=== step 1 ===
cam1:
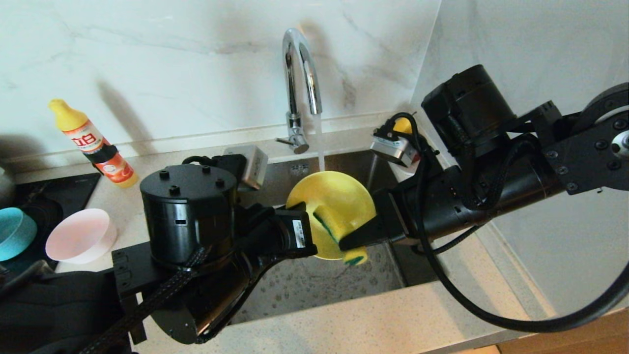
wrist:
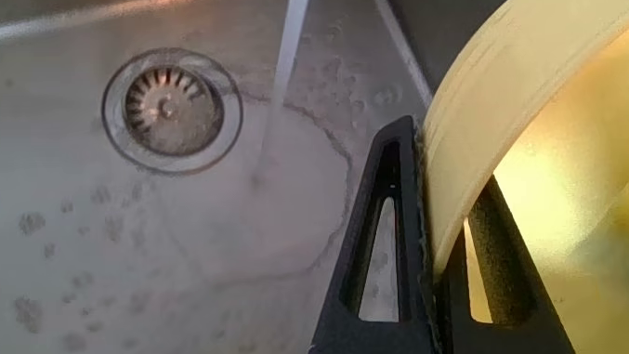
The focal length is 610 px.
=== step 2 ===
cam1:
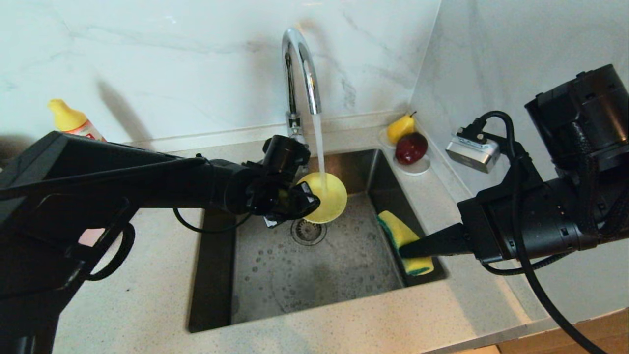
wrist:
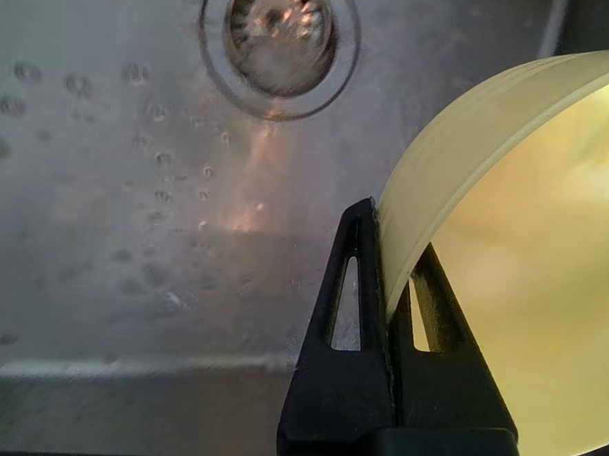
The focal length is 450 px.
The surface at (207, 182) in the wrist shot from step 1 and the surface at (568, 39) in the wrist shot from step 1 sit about 47.7 cm from each other.
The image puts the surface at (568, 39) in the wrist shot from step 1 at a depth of 8.2 cm.
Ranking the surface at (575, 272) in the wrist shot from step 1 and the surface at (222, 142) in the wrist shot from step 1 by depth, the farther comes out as the surface at (222, 142) in the wrist shot from step 1.
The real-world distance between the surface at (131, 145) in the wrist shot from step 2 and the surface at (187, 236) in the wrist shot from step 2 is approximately 7.9 cm.
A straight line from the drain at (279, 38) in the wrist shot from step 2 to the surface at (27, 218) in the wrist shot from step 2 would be 22.3 cm long.
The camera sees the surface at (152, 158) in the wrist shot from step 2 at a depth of 34.2 cm.
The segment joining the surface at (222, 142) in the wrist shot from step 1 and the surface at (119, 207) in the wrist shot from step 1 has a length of 10.3 cm.
